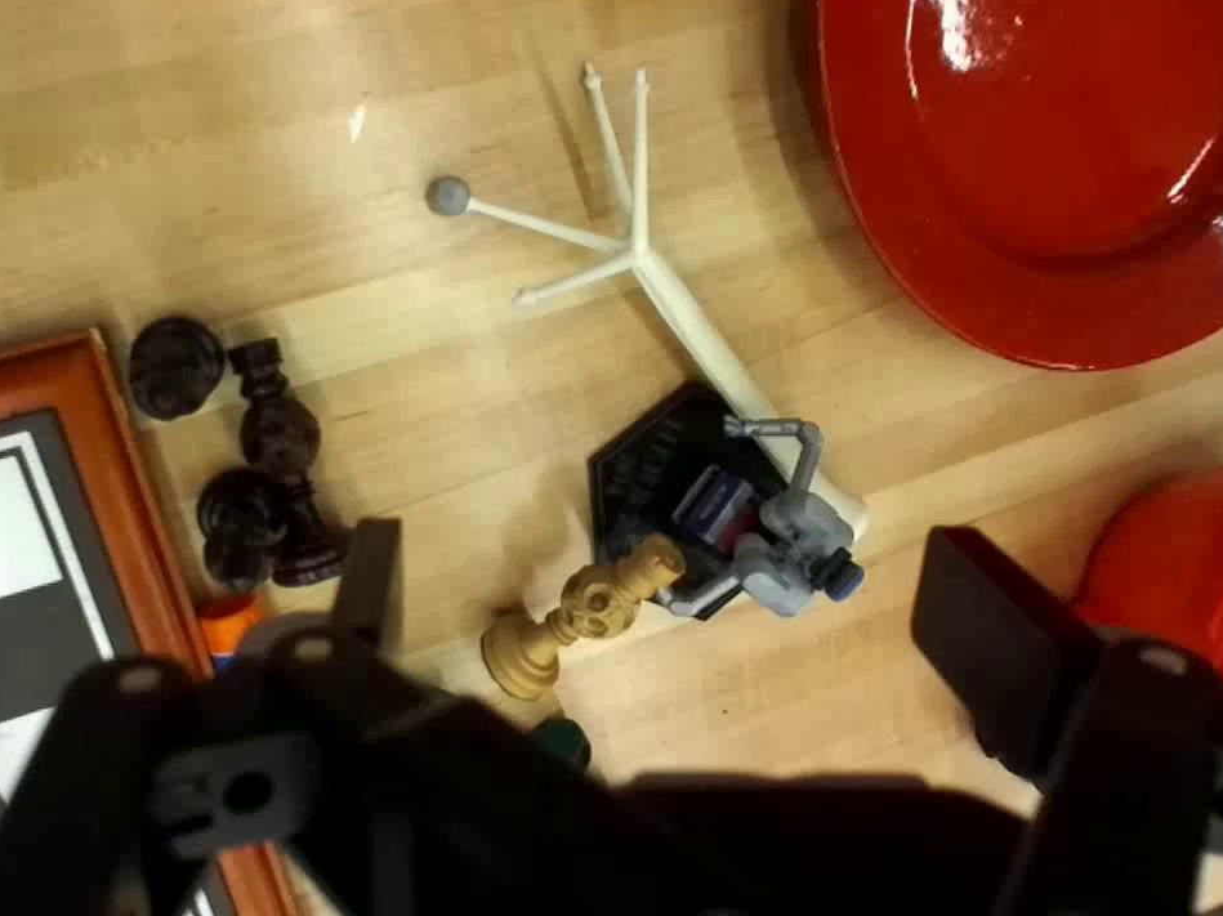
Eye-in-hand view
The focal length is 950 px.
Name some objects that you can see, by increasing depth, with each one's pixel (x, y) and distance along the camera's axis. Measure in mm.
1. dark wooden chess piece: [175, 363], 283 mm
2. dark wooden chess piece: [280, 437], 287 mm
3. dark wooden chess piece: [240, 514], 297 mm
4. white plastic tree: [451, 196], 298 mm
5. gray robot figurine: [800, 552], 300 mm
6. light wooden chess piece: [521, 653], 322 mm
7. black hexagonal base: [674, 473], 342 mm

